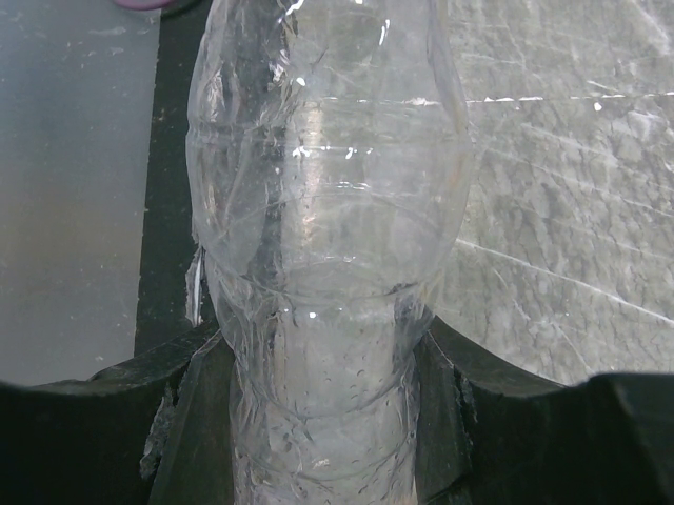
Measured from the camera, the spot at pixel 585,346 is 30 cm away.
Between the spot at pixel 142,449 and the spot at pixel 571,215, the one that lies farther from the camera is the spot at pixel 571,215.
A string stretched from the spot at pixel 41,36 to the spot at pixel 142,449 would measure 48 cm.
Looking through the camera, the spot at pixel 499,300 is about 31 cm away.
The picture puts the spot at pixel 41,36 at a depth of 39 cm.
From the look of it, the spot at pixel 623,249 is 31 cm from the camera.
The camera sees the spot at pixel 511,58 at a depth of 34 cm.
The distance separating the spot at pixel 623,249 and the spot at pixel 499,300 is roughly 10 cm.
